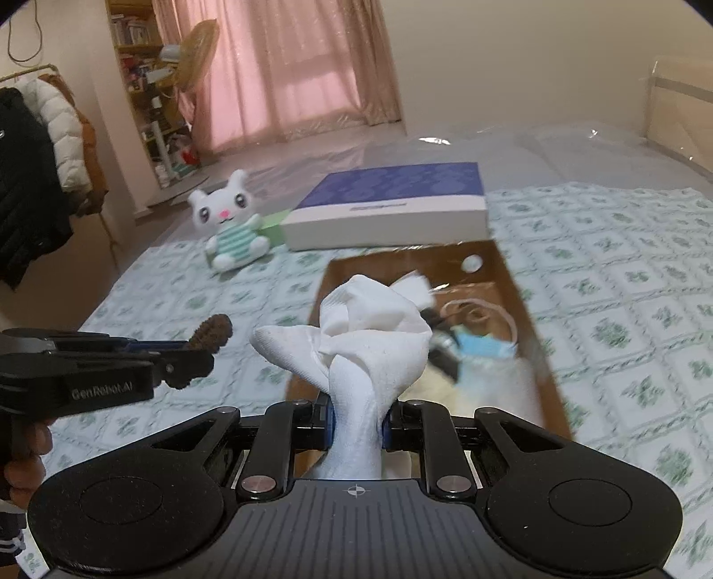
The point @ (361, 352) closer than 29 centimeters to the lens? yes
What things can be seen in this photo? A black gripper, white cloth, open brown box, plush toy, lidded box, curtains, hanging jackets, bookshelf and fan
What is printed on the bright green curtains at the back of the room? The curtains are pink rather than bright green, and no print is plain to see on them.
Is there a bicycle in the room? No, there is no bicycle in view.
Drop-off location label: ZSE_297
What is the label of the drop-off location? The drop-off location label is ZSE_297.
